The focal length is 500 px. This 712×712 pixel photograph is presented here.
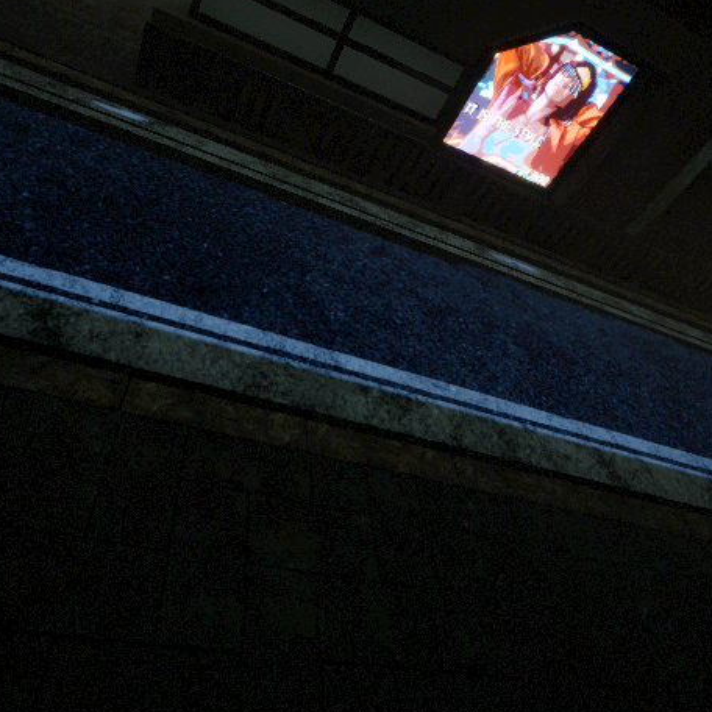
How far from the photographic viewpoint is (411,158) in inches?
294

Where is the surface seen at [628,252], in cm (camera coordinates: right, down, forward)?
(477, -189, 927)

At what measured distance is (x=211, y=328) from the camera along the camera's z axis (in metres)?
3.82

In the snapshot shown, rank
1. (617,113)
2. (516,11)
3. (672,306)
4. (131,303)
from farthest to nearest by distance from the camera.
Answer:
1. (672,306)
2. (617,113)
3. (516,11)
4. (131,303)

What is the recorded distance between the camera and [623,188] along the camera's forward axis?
27.3ft

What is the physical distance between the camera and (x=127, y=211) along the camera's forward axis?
4317 millimetres

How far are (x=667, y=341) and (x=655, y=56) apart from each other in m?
4.25

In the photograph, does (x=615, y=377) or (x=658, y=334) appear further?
(x=658, y=334)

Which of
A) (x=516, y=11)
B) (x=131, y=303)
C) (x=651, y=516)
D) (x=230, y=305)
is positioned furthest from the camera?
(x=516, y=11)

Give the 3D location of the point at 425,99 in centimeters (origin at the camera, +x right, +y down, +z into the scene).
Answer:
(102, -384, 725)

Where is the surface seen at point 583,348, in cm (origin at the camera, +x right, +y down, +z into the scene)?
(290, -13, 683)

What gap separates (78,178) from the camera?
431 cm

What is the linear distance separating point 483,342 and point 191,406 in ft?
11.6

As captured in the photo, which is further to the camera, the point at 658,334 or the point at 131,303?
the point at 658,334

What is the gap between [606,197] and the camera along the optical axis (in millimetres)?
8405

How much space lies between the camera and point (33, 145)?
4.32 m

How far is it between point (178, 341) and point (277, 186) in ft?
10.7

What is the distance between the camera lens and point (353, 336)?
464 centimetres

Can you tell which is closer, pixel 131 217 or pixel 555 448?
pixel 131 217

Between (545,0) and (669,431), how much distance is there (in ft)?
18.0

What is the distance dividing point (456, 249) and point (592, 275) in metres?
3.31

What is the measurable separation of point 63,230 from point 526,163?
6.77 metres

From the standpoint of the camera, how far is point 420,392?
4539 mm
